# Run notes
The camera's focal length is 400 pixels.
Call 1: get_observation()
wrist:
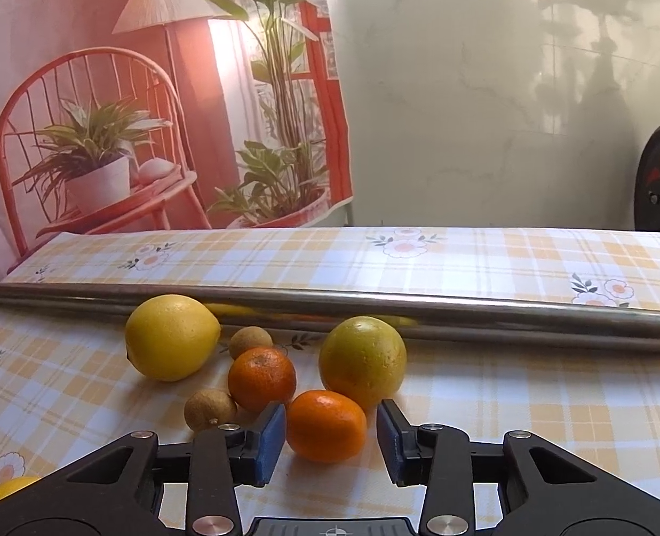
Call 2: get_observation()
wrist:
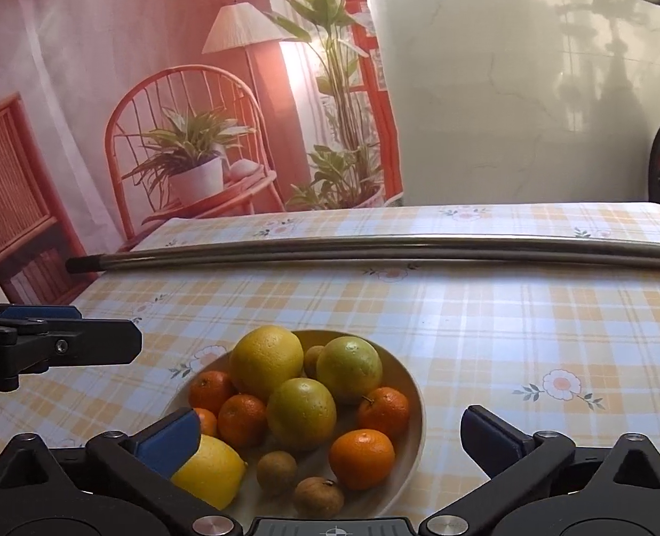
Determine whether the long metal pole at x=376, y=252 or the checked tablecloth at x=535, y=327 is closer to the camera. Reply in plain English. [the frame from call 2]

Between the long metal pole at x=376, y=252 and the checked tablecloth at x=535, y=327, the one closer to the camera is the checked tablecloth.

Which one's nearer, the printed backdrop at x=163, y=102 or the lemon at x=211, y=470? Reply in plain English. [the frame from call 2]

Checking the printed backdrop at x=163, y=102 against the lemon at x=211, y=470, the one with less depth is the lemon.

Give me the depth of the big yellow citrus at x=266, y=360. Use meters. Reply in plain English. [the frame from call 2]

The photo places the big yellow citrus at x=266, y=360 at a depth of 0.269 m.

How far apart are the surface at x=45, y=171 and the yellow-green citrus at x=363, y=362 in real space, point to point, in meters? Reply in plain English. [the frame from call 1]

The real-world distance between the surface at x=45, y=171 and the yellow-green citrus at x=363, y=362 is approximately 0.724 m.

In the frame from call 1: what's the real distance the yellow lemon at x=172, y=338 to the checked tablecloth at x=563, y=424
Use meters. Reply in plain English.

The actual distance between the yellow lemon at x=172, y=338 and the checked tablecloth at x=563, y=424 is close to 0.223 m.

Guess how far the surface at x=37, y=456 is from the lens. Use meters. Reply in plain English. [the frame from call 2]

The surface at x=37, y=456 lies at roughly 0.063 m from the camera.

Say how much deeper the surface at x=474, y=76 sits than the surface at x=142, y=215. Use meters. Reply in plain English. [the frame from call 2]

The front-to-back separation from the surface at x=142, y=215 back to the surface at x=474, y=76 is 0.382 m.

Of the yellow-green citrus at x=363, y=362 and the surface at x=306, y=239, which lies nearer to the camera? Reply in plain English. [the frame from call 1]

Of the yellow-green citrus at x=363, y=362 and the surface at x=306, y=239, the lower depth value goes to the yellow-green citrus at x=363, y=362.

